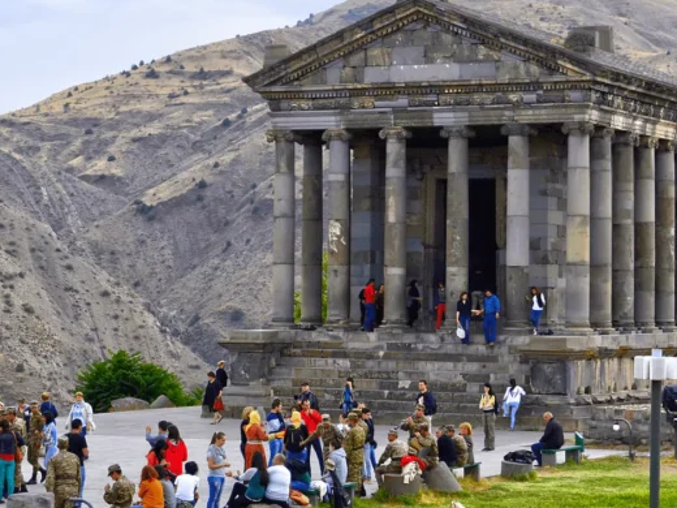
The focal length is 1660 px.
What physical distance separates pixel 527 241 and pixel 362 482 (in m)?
18.3

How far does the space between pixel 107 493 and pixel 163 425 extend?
7.13 ft

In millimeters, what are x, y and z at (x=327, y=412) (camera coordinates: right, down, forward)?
(-285, 4112, 43364)

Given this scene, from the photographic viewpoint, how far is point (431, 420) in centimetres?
4082

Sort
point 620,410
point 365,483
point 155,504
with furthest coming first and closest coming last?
point 620,410 → point 365,483 → point 155,504

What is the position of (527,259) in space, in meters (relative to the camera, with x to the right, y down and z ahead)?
(5.19, 0.16, 45.46)

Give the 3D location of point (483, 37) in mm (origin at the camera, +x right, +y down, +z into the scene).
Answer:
(3980, -5942, 45410)

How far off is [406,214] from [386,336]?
583 centimetres

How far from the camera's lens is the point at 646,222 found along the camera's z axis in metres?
49.7

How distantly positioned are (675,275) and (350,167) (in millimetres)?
11990

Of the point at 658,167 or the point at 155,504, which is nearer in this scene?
the point at 155,504

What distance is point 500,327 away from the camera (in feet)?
151

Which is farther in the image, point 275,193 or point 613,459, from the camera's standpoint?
point 275,193

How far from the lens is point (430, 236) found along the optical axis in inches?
1971

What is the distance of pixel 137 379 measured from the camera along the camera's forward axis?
54.0 meters

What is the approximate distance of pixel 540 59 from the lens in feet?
148

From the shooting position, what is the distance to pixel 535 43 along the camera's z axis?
4464 centimetres

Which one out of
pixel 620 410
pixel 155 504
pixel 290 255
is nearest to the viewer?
pixel 155 504

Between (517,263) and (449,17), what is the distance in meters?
7.00

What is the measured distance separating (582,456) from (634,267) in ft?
54.8

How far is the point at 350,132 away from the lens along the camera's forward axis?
157 ft

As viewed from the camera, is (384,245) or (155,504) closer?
(155,504)

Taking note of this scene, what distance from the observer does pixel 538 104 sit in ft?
148
